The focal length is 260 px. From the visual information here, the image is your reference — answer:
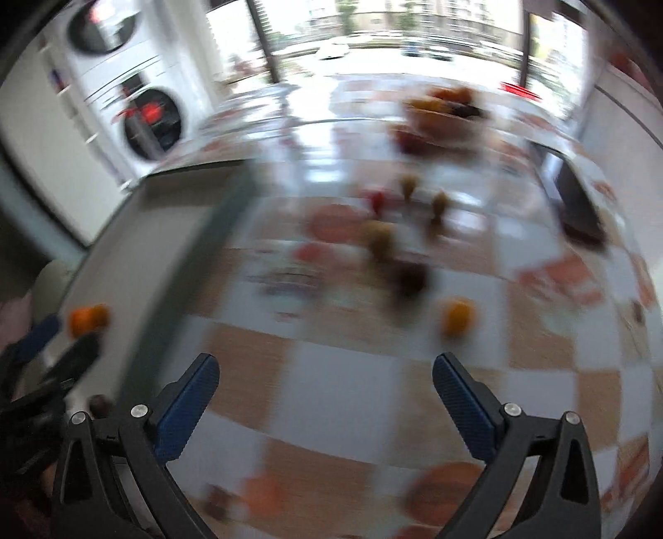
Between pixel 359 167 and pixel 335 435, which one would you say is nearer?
pixel 335 435

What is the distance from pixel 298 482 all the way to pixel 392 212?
194 millimetres

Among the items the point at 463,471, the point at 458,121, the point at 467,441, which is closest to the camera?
the point at 467,441

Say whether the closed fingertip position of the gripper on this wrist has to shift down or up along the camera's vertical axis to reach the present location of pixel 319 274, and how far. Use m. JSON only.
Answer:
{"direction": "up", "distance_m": 0.043}

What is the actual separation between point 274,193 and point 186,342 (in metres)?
0.15

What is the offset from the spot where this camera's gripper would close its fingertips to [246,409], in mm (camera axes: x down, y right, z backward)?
(38, -48, -4)

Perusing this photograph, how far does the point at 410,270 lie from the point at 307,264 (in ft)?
0.24

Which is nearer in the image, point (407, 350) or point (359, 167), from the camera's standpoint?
point (407, 350)

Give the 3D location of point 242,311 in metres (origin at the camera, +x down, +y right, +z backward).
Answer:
(0.019, -0.057, -0.169)

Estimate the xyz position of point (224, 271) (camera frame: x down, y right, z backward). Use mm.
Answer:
(-10, -80, -191)

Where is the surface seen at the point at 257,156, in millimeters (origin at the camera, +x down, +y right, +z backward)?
(-155, -82, -276)

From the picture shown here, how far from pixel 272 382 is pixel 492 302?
0.476 feet

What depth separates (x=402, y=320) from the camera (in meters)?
0.14

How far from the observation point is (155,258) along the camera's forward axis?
0.708 feet

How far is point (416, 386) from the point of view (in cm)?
12.4

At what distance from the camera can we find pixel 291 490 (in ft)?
0.34

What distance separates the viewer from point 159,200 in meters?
0.28

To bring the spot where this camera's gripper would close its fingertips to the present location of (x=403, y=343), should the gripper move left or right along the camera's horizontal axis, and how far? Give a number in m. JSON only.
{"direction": "right", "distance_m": 0.043}

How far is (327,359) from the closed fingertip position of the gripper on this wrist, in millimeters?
14

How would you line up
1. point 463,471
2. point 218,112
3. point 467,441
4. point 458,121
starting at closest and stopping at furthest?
point 467,441, point 463,471, point 458,121, point 218,112

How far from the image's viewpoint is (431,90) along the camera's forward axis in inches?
8.83

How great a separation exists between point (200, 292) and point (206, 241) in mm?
40

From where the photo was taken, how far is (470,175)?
198 millimetres

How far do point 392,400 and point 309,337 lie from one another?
2.39 inches

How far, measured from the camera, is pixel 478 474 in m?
0.09

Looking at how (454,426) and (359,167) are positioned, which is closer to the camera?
(454,426)

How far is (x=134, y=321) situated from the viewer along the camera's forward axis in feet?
0.59
